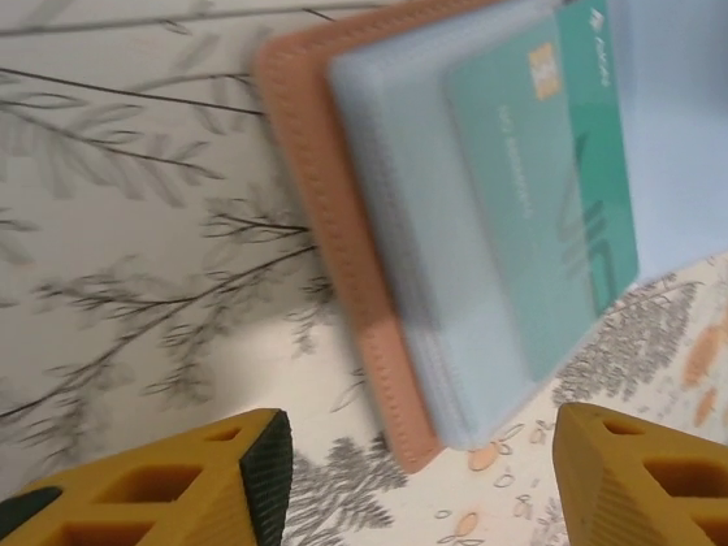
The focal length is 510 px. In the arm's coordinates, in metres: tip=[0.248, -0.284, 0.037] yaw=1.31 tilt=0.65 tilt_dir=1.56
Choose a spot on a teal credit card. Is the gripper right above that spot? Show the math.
Teal credit card: pixel (536, 98)
Spot straight below the gripper: (346, 367)
Gap right in the image ≈ 0.045 m
Gap up in the image ≈ 0.057 m
Image right, in the arm's axes = (cos(yaw), sin(yaw)) = (cos(1.31), sin(1.31)) = (0.258, 0.966)
Image up, in the arm's axes = (-sin(yaw), cos(yaw)) = (-0.966, 0.258)
Move = gap right × image right + gap up × image up = 0.045 × (0.258, 0.966) + 0.057 × (-0.966, 0.258) = (-0.043, 0.058) m
Goal = tip + move = (0.248, -0.284) + (-0.043, 0.058) = (0.205, -0.226) m
Distance to move = √((-0.043)² + 0.058²) = 0.072 m
Lined up (within 0.02 m)? 0.072 ≥ 0.02, so no
